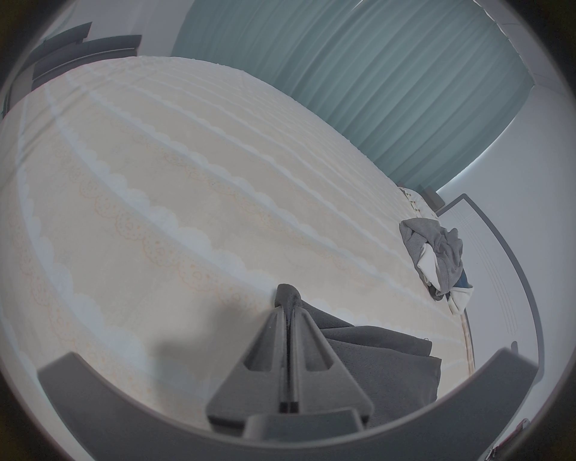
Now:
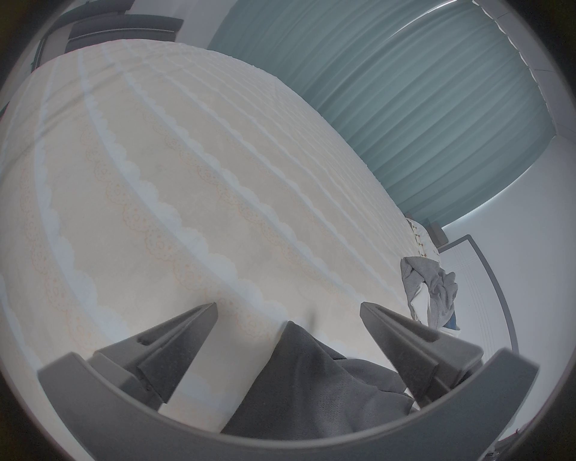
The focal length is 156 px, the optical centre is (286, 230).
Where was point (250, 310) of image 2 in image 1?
[229, 281]
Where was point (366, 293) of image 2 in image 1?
[366, 256]
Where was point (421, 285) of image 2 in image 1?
[425, 246]
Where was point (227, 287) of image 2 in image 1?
[201, 259]
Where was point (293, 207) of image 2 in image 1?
[270, 178]
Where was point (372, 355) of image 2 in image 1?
[385, 321]
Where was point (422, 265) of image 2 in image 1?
[421, 226]
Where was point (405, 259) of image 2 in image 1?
[403, 223]
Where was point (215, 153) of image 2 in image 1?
[182, 139]
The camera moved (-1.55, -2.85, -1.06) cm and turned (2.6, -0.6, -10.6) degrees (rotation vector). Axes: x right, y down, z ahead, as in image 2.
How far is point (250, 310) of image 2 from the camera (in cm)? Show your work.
In image 1: (229, 281)
Lens distortion: too large to triangulate
Depth by eye ~ 10.7 cm
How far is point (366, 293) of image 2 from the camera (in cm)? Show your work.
In image 1: (366, 256)
Lens distortion: too large to triangulate
Depth by eye ~ 21.3 cm
